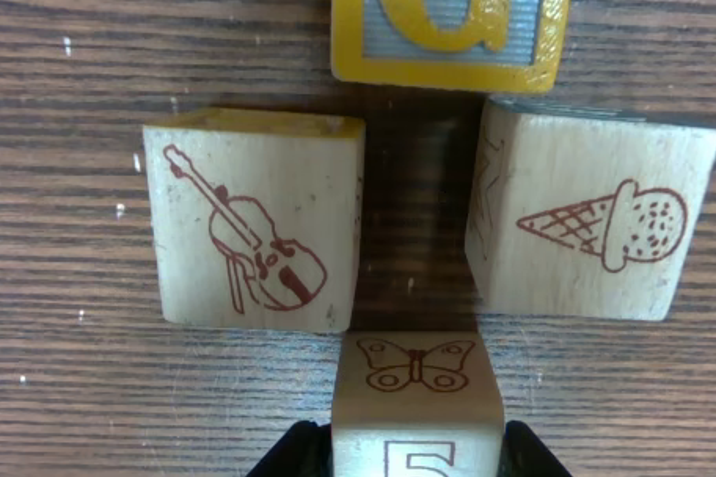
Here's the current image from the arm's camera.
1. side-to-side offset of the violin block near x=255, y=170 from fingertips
Looks like 19mm left.
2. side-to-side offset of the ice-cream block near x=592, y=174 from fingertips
Looks like 29mm right.
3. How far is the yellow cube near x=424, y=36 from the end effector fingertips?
The fingertips are 71mm from the yellow cube near x=424, y=36.
